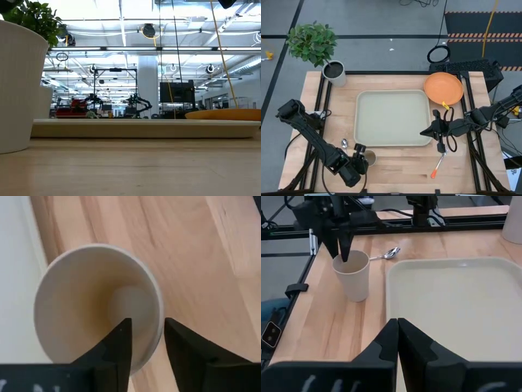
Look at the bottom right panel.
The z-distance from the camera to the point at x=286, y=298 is 44.8 cm.
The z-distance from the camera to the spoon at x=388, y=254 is 54.1 cm.
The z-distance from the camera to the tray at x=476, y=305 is 41.2 cm.
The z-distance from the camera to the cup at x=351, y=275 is 34.5 cm.
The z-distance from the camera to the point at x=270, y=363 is 32.5 cm.
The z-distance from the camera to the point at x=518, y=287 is 44.7 cm.
